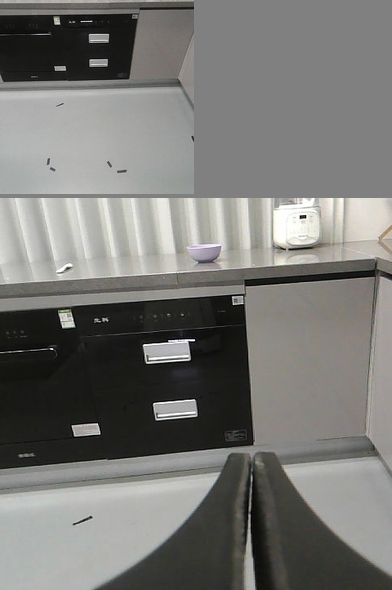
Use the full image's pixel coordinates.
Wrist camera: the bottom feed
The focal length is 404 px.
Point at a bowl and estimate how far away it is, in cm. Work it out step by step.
Location: (205, 253)
Edge pixels: (188, 253), (220, 253)
Size in the image = 220 - 188 = 32 px
Physical size ≈ 11.9 cm
Depth = focal length · physical size / size in the image = 404 · 11.9 / 32 = 150.2 cm
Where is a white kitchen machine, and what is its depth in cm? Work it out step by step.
Location: (296, 226)
Edge pixels: (273, 224), (320, 224)
Size in the image = 320 - 273 = 47 px
Physical size ≈ 20.7 cm
Depth = focal length · physical size / size in the image = 404 · 20.7 / 47 = 177.9 cm
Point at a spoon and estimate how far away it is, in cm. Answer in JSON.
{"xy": [64, 269], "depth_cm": 152.5}
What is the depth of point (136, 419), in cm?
157.6
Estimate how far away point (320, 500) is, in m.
1.467
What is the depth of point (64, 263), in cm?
175.2
